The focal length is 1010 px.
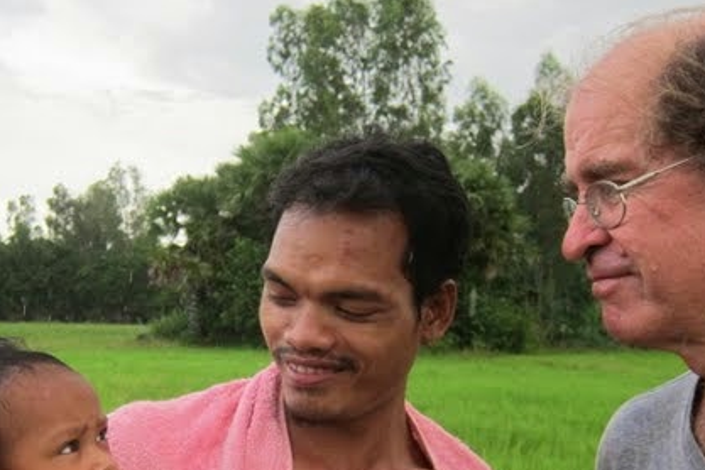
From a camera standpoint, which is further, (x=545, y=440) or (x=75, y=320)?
(x=75, y=320)

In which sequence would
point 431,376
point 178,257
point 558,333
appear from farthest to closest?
point 558,333 > point 178,257 > point 431,376

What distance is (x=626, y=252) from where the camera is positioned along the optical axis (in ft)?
5.91

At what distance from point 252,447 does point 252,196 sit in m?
21.3

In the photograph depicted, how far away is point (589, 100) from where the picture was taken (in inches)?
74.2

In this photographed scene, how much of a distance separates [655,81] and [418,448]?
3.05 ft

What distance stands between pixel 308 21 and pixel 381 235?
3002cm

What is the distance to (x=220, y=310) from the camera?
2383 centimetres

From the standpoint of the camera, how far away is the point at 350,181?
6.82 ft

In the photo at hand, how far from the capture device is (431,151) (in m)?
2.28

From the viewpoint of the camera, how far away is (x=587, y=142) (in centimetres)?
185

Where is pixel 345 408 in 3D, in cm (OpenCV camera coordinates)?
(-1, 35, 204)

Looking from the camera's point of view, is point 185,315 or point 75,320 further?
point 75,320

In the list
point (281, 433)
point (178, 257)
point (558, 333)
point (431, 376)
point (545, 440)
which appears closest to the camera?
point (281, 433)

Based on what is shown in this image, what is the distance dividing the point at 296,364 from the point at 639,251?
2.22 feet

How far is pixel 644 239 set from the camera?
5.83 feet

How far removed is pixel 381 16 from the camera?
31464mm

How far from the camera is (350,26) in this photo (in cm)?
3160

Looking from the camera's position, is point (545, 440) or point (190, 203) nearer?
point (545, 440)

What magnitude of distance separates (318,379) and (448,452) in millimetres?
389

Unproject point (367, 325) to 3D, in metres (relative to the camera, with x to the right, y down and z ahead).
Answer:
(0.03, 0.18, 2.02)

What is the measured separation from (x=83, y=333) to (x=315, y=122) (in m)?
9.55

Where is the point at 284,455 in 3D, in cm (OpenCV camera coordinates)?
(-14, 46, 209)
